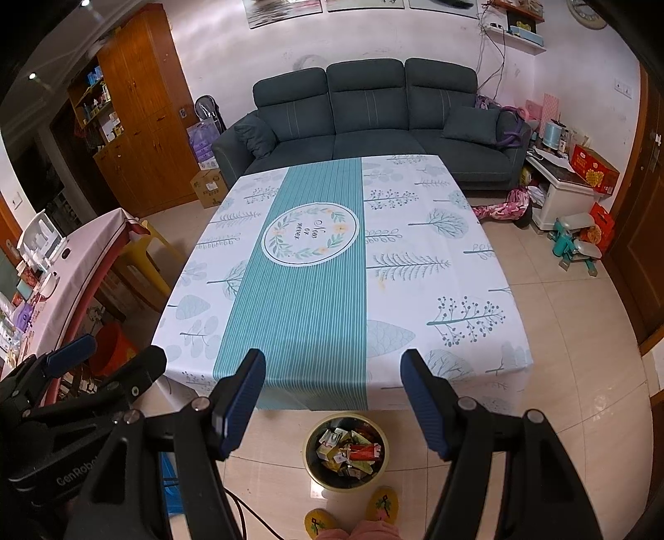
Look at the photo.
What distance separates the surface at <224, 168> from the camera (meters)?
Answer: 1.40
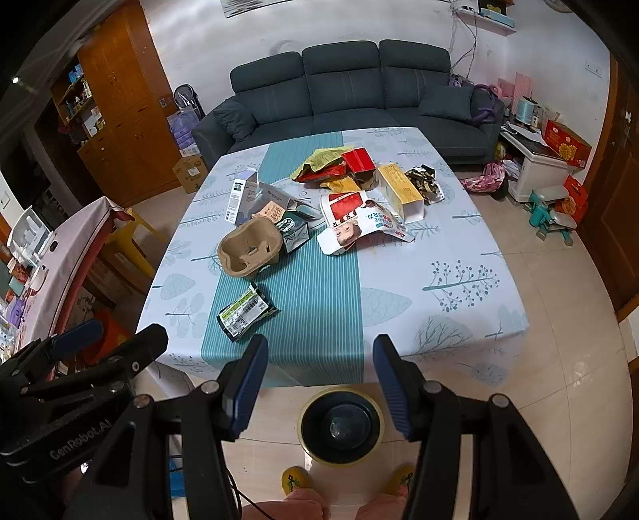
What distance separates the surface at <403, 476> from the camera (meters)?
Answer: 0.58
